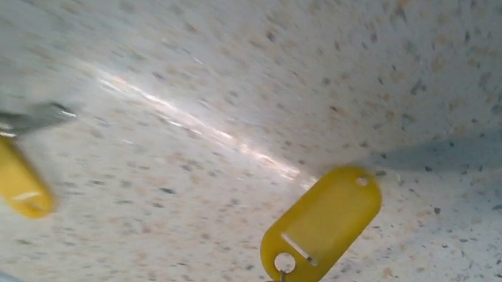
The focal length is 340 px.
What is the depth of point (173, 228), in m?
0.144
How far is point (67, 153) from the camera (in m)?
0.135
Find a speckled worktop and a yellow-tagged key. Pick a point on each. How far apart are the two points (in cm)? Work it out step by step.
Speckled worktop: pixel (392, 64), depth ≈ 10.3 cm
Yellow-tagged key: pixel (321, 222), depth ≈ 11.3 cm
Difference across the image ≈ 5.3 cm
Depth difference = 11.3 - 10.3 = 1.0 cm
Distance = √(difference across the image² + depth difference²) = √(5.3² + 1.0²) = 5.4 cm
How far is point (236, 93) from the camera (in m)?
0.114
